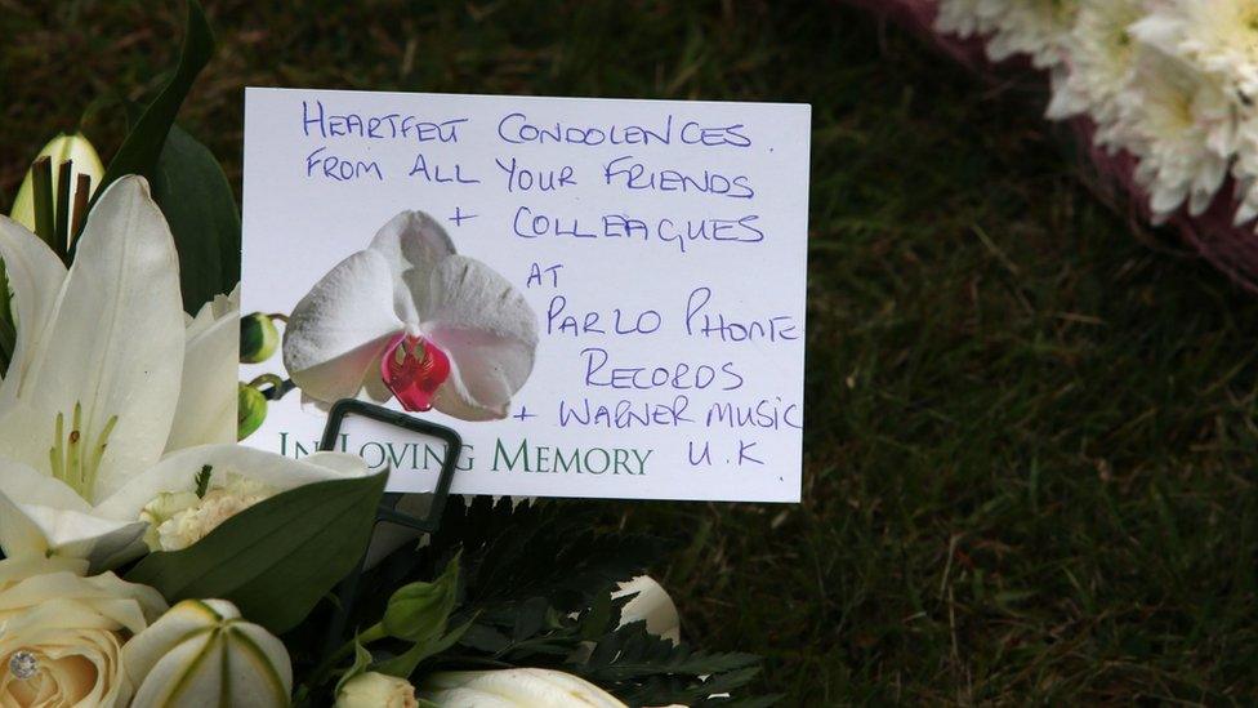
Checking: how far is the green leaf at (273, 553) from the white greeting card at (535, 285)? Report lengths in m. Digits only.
0.099
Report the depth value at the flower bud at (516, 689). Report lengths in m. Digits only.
0.451
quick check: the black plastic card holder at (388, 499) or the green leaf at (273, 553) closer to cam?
green leaf
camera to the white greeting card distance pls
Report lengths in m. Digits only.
0.497
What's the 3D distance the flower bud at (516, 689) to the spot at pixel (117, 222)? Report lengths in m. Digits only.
0.133
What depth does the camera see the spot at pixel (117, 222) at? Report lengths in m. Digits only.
0.458
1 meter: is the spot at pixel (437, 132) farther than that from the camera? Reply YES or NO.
NO
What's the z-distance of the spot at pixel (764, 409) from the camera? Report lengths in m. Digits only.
0.499
